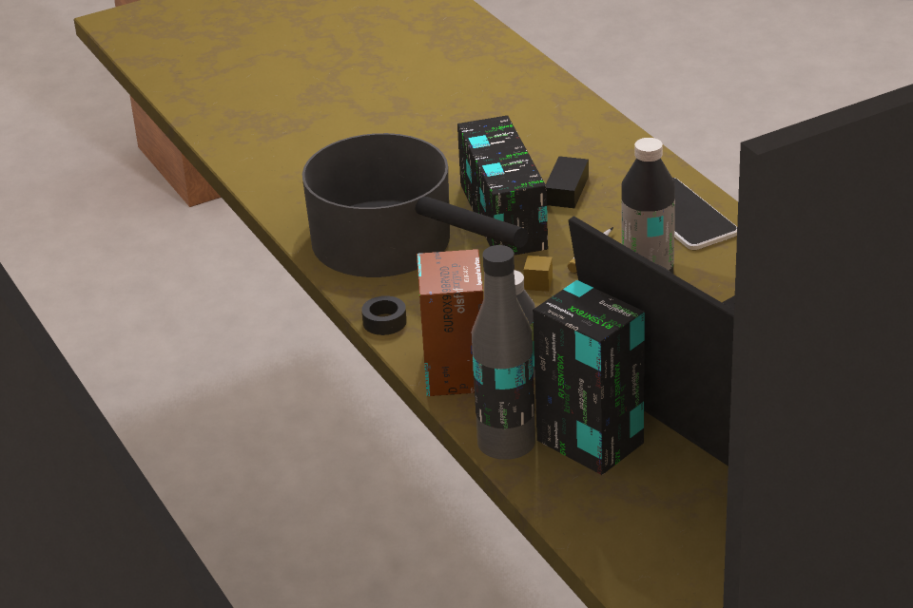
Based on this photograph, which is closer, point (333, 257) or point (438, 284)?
point (438, 284)

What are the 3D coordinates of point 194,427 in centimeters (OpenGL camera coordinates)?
(-46.6, -22.1, -356.6)

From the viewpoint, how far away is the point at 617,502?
1.97 m

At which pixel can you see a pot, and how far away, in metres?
(380, 184), 2.437 metres

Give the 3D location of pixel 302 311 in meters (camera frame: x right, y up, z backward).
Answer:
(-0.294, -0.014, -3.848)

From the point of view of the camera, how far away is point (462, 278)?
2073 millimetres

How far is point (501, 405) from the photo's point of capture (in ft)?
6.55

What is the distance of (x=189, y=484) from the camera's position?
135.32 inches

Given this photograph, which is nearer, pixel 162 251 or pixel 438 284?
pixel 438 284

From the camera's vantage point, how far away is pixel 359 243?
229.3cm

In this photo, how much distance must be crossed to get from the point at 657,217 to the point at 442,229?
0.869 feet

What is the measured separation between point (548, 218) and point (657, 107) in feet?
6.80

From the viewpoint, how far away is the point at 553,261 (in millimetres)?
2327

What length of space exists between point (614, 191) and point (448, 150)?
9.19 inches

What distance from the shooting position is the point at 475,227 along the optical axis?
2202 millimetres

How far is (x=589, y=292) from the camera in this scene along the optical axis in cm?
198.2

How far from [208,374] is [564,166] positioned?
1407 mm

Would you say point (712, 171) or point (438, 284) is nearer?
point (438, 284)
